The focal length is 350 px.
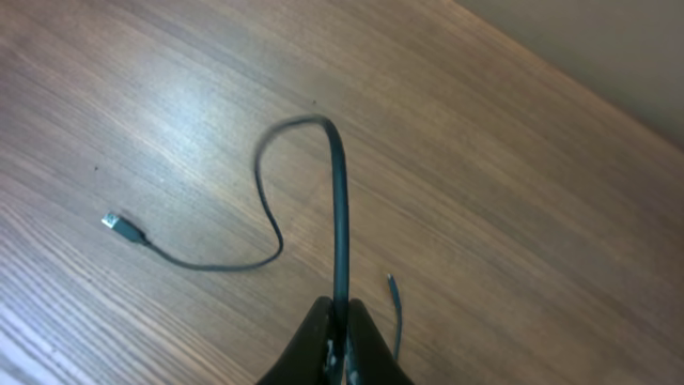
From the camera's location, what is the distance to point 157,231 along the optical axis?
1.196ft

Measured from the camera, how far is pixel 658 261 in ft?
1.368

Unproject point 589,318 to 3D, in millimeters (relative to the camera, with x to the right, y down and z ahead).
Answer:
(284, 144, 395)

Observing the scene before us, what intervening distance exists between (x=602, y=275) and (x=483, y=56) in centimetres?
30.4

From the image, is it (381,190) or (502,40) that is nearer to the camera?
(381,190)

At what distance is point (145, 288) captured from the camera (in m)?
0.353

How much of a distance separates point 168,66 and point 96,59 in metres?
0.080

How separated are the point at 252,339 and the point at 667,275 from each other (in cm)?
49.1

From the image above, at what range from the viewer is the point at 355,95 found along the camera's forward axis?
41.6cm

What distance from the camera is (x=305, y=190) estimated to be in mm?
389

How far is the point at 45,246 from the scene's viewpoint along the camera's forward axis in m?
0.351

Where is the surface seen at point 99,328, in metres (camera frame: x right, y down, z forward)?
(-0.243, 0.135, 0.342)

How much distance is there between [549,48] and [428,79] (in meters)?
0.174

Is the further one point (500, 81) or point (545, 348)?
point (500, 81)

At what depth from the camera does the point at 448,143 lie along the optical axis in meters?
0.417

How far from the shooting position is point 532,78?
0.446 m

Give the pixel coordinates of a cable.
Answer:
(341, 203)

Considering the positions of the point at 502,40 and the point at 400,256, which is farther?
the point at 502,40

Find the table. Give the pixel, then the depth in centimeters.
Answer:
[513, 139], 42.7 centimeters
